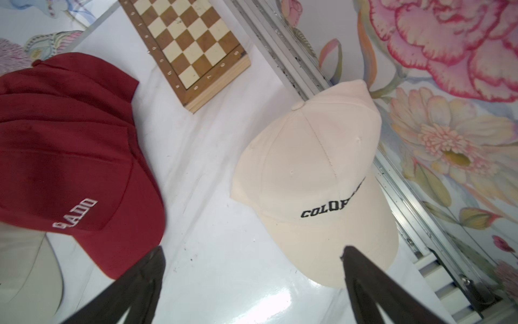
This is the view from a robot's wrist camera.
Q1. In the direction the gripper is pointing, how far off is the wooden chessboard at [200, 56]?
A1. Looks like 24.4 cm.

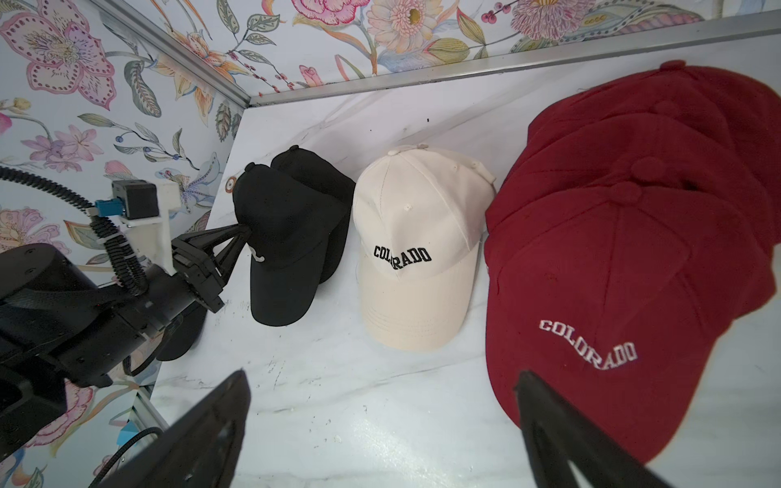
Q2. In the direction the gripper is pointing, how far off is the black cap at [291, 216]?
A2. Looks like 29.1 cm.

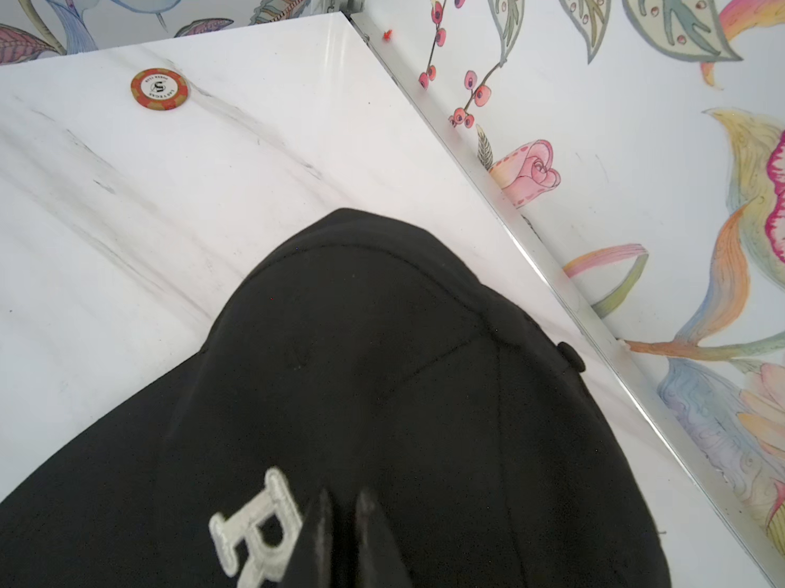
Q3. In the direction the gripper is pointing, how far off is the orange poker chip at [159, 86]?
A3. Looks like 25.4 cm.

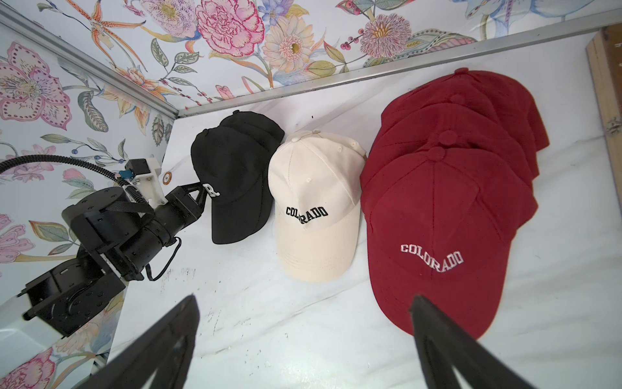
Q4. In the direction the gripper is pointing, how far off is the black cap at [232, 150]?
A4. Looks like 36.0 cm.

